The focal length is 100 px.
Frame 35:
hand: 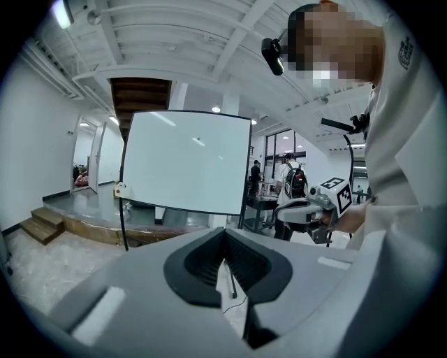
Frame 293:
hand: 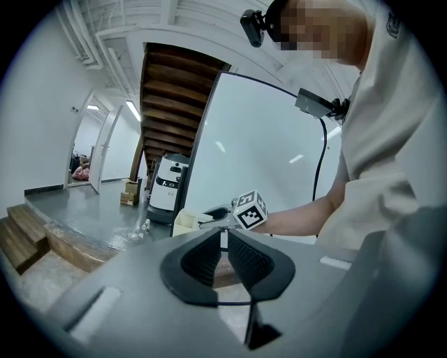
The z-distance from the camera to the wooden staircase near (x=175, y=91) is 1.34 meters.
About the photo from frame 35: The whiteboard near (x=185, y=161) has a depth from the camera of 0.86 meters.
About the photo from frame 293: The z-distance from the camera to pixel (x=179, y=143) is 2.19 meters.
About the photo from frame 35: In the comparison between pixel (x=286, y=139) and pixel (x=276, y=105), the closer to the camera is pixel (x=276, y=105).
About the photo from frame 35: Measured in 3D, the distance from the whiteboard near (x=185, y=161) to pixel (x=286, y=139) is 6.55 meters.
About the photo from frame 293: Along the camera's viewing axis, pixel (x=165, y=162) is 1.42 meters out.
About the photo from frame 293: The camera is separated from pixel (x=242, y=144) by 0.44 meters.
